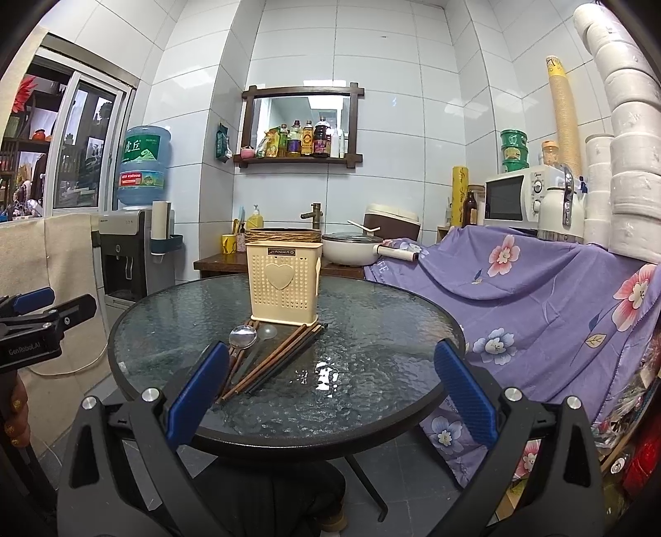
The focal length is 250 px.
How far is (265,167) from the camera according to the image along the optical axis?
147.6 cm

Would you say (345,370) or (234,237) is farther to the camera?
(234,237)

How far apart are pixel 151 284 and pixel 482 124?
1.984 metres

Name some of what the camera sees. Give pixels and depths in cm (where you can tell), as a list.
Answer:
- round glass table (372, 331)
- cream perforated utensil holder (284, 283): 48.1 cm
- microwave (521, 198): 75.8 cm
- pan (351, 248): 108.0 cm
- purple floral cloth (537, 289): 55.5 cm

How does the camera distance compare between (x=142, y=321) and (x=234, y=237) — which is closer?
(x=142, y=321)

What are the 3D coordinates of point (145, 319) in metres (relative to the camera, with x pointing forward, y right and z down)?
(0.443, -0.406, 0.115)

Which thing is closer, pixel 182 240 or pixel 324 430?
pixel 324 430

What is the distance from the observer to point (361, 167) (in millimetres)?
1457

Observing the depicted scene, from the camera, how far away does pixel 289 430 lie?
8.86 inches

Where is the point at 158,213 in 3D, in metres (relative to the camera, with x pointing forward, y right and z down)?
(0.910, -0.752, -0.232)

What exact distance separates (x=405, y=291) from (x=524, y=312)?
387mm

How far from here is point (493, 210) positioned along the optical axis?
1.006m

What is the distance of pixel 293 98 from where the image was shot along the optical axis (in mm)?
1384

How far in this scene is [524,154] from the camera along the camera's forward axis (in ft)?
2.786

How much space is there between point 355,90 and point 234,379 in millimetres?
1647

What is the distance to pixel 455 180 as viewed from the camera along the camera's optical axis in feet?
4.231

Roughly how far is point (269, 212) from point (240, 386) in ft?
4.459

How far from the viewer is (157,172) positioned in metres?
0.958
